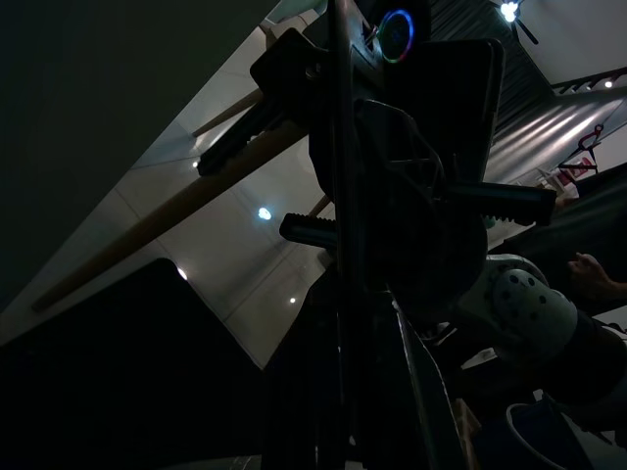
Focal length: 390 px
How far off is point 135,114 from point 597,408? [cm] Around 47.7 centimeters, point to point.
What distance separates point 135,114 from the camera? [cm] Around 40.9 centimeters.
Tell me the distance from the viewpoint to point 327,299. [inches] 3.4 inches or so.
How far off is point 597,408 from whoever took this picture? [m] It's 0.265 meters away.
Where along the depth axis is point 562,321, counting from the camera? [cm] The depth is 25.7 centimeters.
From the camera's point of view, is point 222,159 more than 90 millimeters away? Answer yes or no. Yes.
